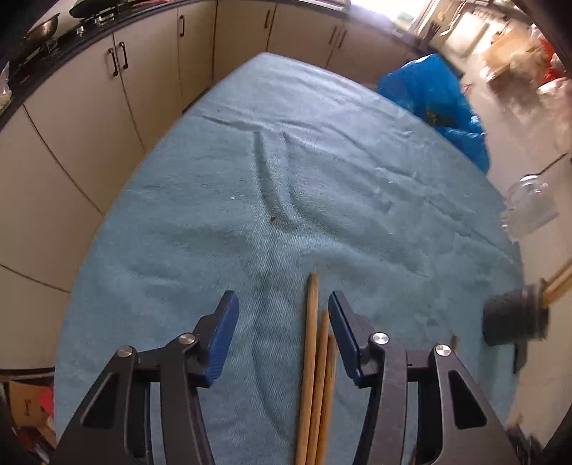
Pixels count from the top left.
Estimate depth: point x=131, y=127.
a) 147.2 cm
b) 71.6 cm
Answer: b
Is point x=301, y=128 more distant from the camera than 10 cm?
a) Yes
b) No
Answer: a
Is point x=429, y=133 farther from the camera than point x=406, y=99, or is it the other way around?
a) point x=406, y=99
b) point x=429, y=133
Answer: a
